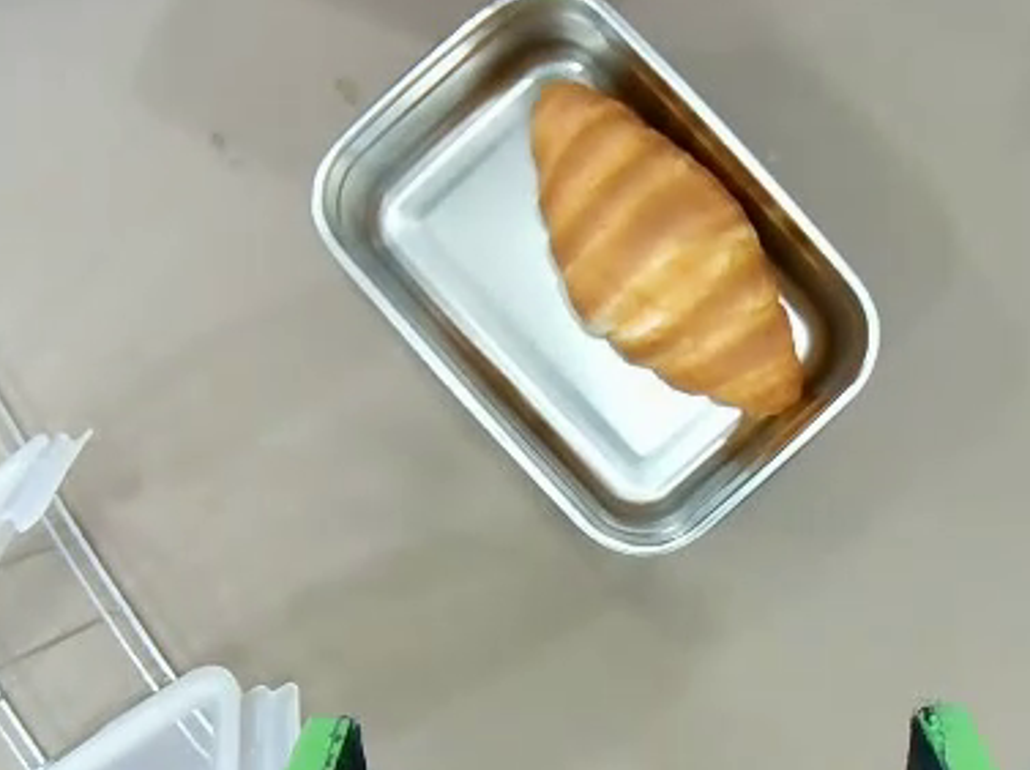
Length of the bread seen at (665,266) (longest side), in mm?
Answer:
137 mm
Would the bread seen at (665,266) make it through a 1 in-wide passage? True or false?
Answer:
false
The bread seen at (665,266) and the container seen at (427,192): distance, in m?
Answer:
0.107 m
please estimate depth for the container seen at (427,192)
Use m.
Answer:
0.377 m
